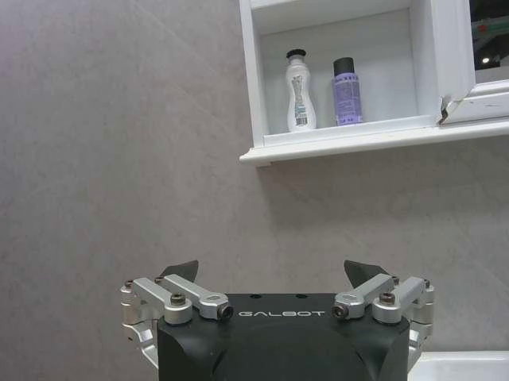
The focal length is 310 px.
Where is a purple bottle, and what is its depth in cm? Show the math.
Location: (345, 82)
Edge pixels: (334, 92), (358, 90)
Size in pixels = √((358 − 334)² + (92 − 90)²) = 24 px
True size ≈ 4.0 cm
Depth = focal length × true size / size in pixels = 310 × 4.0 / 24 = 51.7 cm
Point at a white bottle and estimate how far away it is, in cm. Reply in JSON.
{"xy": [301, 111], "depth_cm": 53.2}
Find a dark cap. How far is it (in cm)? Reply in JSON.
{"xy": [343, 65], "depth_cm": 52.5}
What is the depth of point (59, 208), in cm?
71.2
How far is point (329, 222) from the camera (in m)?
0.594
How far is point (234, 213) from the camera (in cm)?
63.1
